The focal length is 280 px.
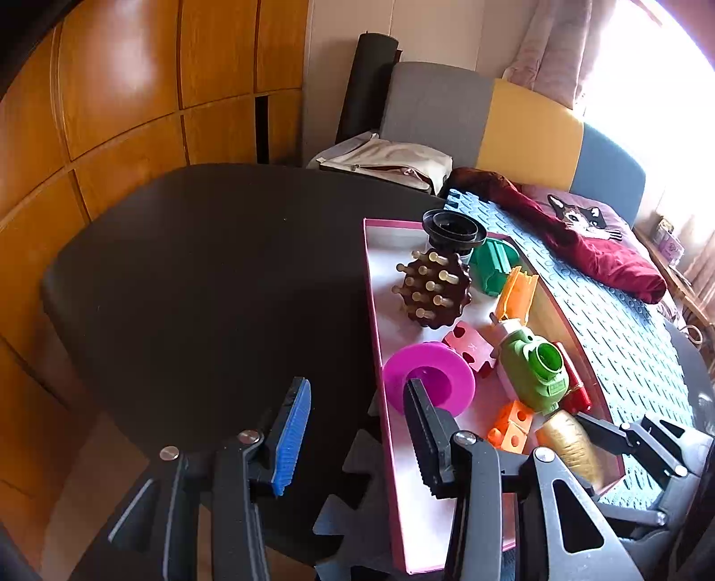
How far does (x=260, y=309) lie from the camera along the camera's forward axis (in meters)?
0.241

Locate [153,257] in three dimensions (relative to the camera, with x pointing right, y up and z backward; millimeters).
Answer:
(-275, 75, -294)

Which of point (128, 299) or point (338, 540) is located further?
point (128, 299)

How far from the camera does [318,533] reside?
0.391 ft

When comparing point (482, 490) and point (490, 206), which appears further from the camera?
point (490, 206)

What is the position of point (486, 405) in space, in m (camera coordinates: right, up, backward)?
(0.096, -0.068, -0.175)

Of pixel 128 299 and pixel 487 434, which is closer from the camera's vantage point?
pixel 487 434

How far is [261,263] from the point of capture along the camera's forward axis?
28.6 centimetres

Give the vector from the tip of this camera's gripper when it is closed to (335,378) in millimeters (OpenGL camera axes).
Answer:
(-14, -14, -66)

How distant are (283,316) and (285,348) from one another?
3.6cm

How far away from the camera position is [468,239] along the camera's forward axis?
0.668 feet

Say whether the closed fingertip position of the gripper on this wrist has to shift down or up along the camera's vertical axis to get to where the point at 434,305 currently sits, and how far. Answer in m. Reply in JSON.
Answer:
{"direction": "up", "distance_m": 0.039}

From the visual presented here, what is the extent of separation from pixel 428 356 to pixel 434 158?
67.8cm

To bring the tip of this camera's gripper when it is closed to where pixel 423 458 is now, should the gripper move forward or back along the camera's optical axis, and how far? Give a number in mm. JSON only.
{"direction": "back", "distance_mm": 52}

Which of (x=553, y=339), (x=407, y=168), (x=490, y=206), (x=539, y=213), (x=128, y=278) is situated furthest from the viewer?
(x=407, y=168)

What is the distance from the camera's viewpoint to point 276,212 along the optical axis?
36.7 cm

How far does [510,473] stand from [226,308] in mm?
250

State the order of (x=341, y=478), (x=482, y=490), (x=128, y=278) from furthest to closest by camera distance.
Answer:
(x=128, y=278), (x=341, y=478), (x=482, y=490)

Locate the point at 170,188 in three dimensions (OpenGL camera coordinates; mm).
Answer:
(-406, 271, -459)

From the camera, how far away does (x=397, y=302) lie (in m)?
0.237

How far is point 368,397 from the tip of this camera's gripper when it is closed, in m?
0.063

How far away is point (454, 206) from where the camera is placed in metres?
0.398

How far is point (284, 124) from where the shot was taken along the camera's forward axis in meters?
1.016

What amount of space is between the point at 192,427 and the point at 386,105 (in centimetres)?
110.5

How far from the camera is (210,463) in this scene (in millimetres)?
67

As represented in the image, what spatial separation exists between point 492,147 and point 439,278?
2.932 feet
